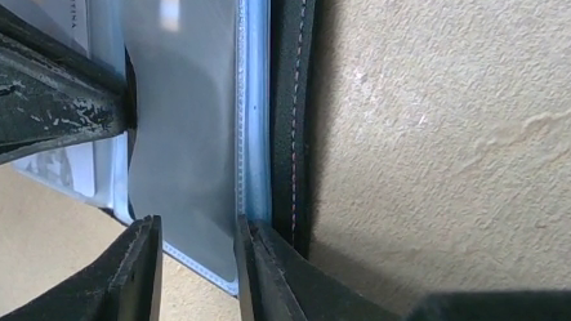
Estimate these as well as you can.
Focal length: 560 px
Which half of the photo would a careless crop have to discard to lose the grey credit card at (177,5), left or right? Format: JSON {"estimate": "left"}
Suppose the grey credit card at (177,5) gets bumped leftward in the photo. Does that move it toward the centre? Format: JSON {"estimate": "no"}
